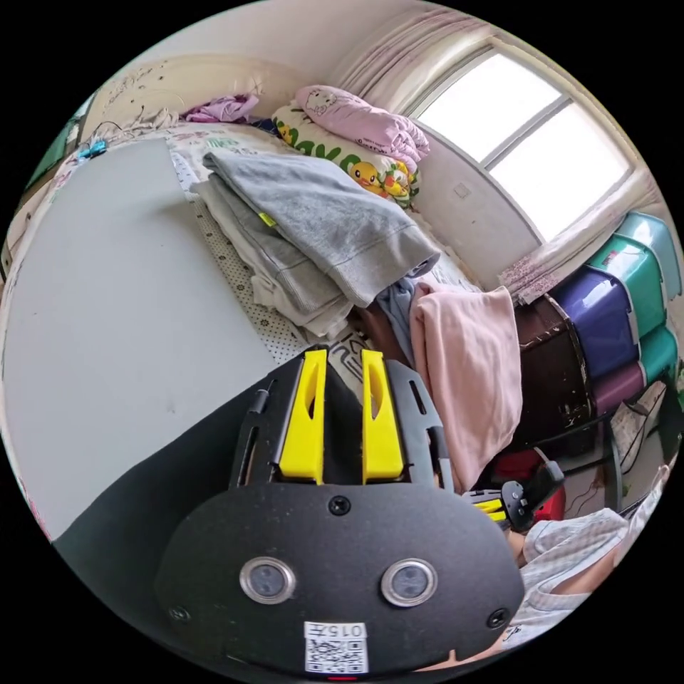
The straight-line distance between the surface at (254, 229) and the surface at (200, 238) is 4.3 inches.
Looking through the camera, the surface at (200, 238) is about 9.9 inches away.
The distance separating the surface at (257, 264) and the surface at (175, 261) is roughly 5.3 inches.
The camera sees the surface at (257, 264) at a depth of 9.6 inches.
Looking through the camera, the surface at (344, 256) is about 10.0 inches away.
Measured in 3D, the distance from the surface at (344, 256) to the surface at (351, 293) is 2.1 inches.
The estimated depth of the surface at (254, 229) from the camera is 9.6 inches.
